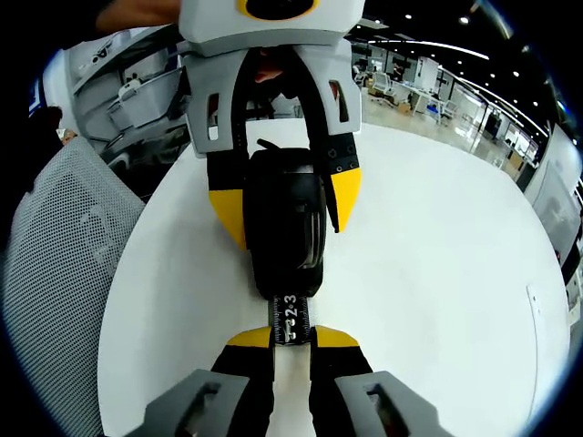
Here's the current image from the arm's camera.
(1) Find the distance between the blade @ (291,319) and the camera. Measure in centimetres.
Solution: 11
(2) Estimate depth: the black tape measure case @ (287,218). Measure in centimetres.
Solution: 10
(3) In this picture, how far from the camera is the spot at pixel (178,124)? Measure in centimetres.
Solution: 87
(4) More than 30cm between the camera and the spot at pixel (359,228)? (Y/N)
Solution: N.
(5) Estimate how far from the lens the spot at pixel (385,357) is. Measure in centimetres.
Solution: 10
